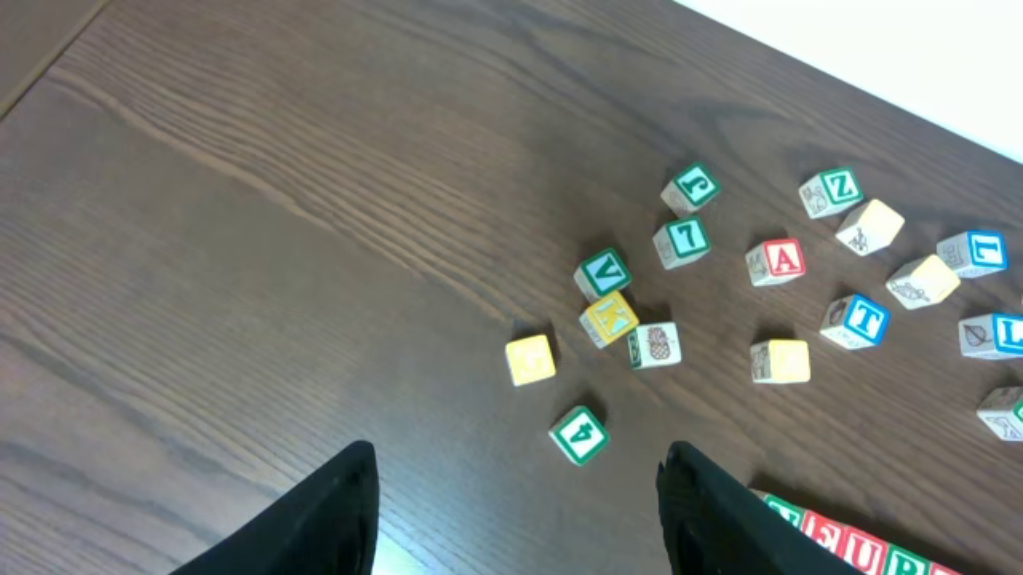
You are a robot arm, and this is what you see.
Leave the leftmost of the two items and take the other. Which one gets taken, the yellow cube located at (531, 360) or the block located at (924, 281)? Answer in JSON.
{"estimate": "the block"}
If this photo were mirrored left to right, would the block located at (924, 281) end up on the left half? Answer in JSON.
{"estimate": "yes"}
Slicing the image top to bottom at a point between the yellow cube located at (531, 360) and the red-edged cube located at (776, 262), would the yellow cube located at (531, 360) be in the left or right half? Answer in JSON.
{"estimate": "left"}
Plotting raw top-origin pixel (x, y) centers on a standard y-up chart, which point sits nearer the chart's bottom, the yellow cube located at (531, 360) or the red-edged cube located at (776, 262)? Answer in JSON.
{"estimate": "the red-edged cube"}
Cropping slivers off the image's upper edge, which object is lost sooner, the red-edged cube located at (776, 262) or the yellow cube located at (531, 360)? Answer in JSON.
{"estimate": "the red-edged cube"}
